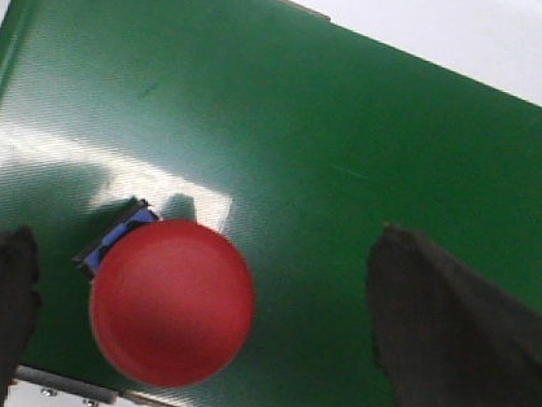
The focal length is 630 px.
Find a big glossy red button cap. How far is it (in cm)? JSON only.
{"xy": [171, 300], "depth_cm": 16.3}
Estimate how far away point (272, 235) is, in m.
0.231
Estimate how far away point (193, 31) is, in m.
0.231
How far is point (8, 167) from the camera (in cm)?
21.4
